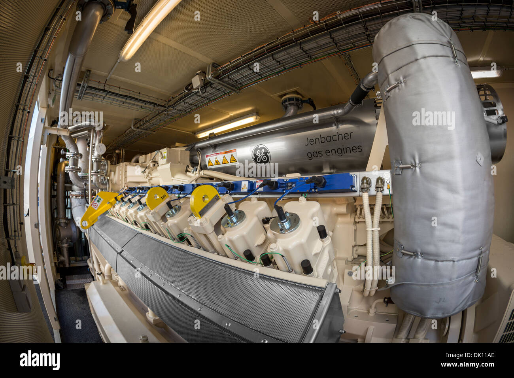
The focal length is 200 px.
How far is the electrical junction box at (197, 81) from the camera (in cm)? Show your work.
Opposite edges: (198, 71), (198, 88)
Real size: about 24.2 cm
Size in pixels = 88 - 71 = 17 px
Distance = focal length * real size / size in pixels = 200 * 24.2 / 17 = 284.7 cm
